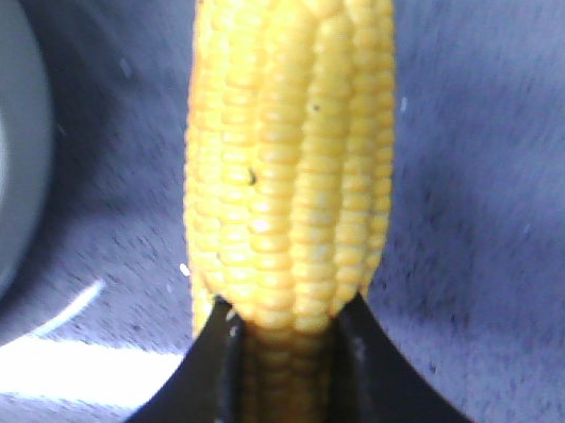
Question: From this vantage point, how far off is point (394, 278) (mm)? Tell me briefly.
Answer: Measured from the camera, point (394, 278) is 267 mm away.

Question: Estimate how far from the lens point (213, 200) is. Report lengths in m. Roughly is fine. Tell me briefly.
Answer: From the viewpoint of this photo, point (213, 200) is 0.10 m away.

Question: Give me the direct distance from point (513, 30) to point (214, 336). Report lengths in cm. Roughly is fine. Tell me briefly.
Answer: A straight line from point (513, 30) to point (214, 336) would be 26 cm long.

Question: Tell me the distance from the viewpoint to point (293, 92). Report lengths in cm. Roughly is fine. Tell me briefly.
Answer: Looking through the camera, point (293, 92) is about 9 cm away.

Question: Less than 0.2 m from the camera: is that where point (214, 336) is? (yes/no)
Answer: Yes

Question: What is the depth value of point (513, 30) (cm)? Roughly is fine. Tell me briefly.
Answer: Point (513, 30) sits 28 cm from the camera.

